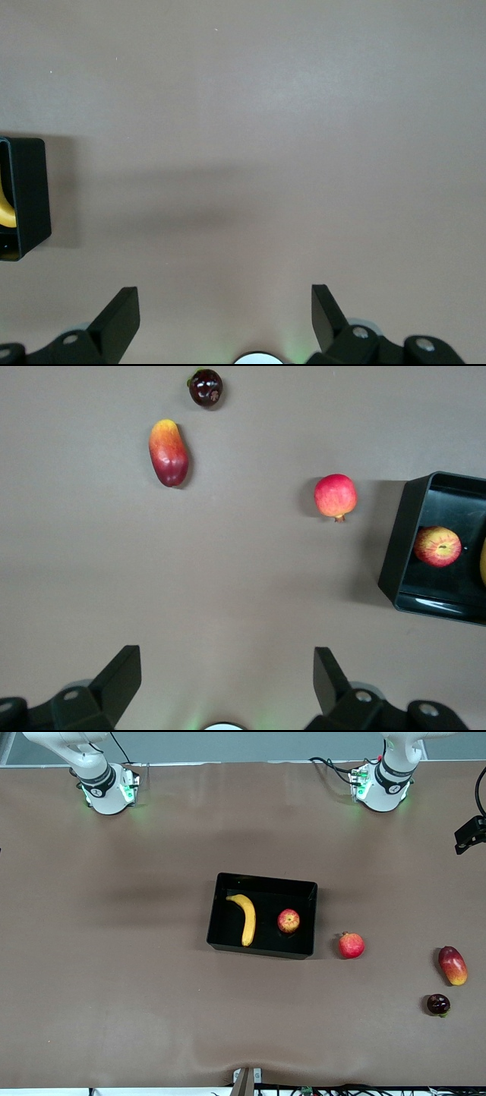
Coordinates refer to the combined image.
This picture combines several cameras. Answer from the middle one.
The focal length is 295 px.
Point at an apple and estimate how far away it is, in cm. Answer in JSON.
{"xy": [438, 546], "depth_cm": 52.2}
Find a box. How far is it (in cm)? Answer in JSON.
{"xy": [395, 549], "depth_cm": 55.0}
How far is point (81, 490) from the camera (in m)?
0.61
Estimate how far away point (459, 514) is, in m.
0.57
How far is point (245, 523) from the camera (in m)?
0.60
